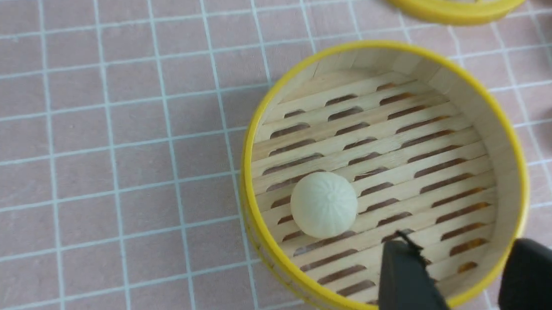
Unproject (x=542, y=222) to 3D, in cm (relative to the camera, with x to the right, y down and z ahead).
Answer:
(23.8, 6.1, 39.9)

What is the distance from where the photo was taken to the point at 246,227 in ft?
1.177

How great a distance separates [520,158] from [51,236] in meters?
0.357

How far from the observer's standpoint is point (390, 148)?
0.369 meters

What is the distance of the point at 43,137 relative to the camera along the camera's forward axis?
0.369 metres

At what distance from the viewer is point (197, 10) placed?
1.350ft

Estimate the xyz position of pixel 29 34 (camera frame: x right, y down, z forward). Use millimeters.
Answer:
(-209, -102, 391)

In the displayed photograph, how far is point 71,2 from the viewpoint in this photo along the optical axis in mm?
403

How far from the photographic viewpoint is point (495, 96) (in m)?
0.436

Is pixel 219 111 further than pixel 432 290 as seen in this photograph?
Yes

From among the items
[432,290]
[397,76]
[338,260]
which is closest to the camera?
[432,290]

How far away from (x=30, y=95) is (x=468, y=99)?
35.4cm

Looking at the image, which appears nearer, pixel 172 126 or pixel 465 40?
pixel 172 126

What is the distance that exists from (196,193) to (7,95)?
6.84 inches

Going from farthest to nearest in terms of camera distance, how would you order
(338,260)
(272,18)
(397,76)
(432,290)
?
(272,18), (397,76), (338,260), (432,290)

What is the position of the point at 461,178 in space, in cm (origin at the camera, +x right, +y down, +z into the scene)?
(15.2, 1.9, 36.8)

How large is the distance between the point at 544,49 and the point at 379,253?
0.947ft

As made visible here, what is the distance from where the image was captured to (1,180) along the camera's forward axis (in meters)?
0.357

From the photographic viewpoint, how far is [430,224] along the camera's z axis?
34.6cm

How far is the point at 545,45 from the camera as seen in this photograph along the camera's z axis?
0.455 metres

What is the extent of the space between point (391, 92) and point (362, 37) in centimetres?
7.8

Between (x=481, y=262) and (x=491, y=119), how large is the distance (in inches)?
4.30

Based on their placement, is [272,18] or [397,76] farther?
[272,18]
